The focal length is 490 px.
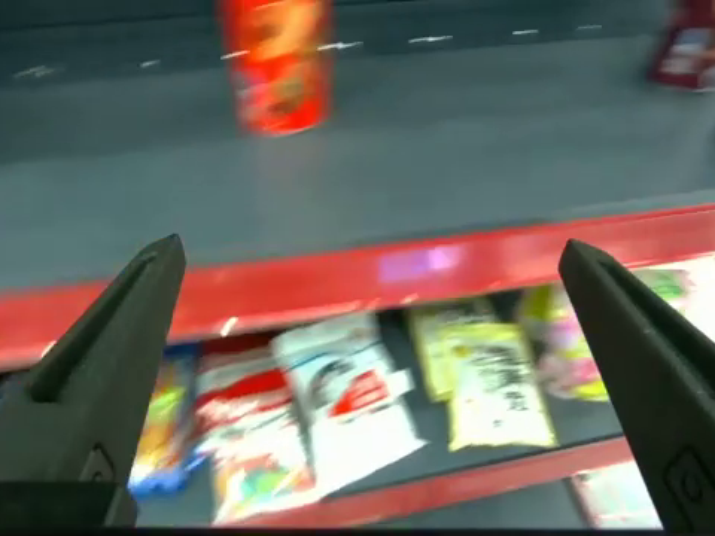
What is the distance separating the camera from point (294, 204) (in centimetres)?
33.4

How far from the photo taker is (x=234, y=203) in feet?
1.100

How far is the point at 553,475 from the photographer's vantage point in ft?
2.221

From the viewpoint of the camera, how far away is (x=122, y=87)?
47.3 centimetres

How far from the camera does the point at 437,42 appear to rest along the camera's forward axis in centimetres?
54.0

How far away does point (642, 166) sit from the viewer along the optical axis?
0.372 metres

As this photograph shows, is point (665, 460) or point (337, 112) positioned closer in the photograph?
point (665, 460)

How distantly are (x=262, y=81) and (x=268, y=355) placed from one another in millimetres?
423

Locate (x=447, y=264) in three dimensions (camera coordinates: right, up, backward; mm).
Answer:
(57, 2, -315)

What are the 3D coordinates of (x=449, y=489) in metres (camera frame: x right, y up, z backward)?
(0.119, -0.290, -0.640)

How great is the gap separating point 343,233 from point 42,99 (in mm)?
356

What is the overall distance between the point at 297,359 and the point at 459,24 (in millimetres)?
456

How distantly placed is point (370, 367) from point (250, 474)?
8.10 inches

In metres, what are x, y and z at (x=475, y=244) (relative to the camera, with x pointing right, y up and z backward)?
(0.074, 0.014, -0.314)

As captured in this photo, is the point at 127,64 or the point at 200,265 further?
the point at 127,64

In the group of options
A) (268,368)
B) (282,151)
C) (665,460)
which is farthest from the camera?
(268,368)

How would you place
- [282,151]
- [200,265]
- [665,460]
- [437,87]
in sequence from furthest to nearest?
[437,87], [282,151], [200,265], [665,460]

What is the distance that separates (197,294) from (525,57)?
443 millimetres

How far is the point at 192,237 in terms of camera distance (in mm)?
307

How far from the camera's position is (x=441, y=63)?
51.8 centimetres

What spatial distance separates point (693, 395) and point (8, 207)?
0.392m

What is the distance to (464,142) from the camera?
1.299 ft

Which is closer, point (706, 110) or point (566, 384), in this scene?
point (706, 110)
